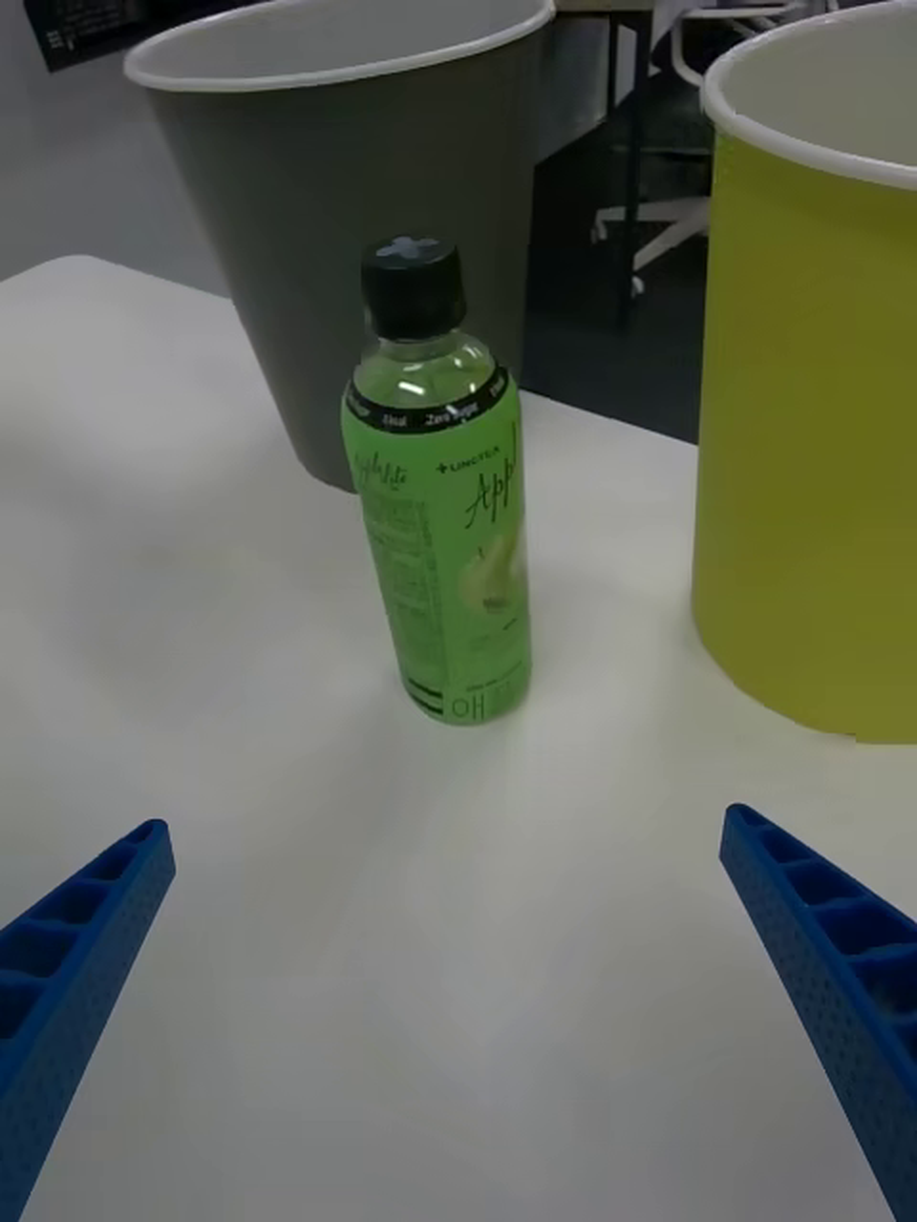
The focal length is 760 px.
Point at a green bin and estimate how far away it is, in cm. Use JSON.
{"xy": [812, 403], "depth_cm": 23.3}
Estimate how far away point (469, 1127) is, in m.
0.242
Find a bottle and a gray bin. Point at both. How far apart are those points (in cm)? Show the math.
Bottle: at (446, 556), depth ≈ 27.0 cm
Gray bin: at (344, 231), depth ≈ 34.7 cm
Offset in the image plane ≈ 16.5 cm
Depth offset = 34.7 − 27.0 = 7.7 cm
Total distance = √(offset in the image plane² + depth offset²) = √(16.5² + 7.7²) = 18.2 cm
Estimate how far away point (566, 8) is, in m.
1.531
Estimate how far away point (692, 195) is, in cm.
216.1
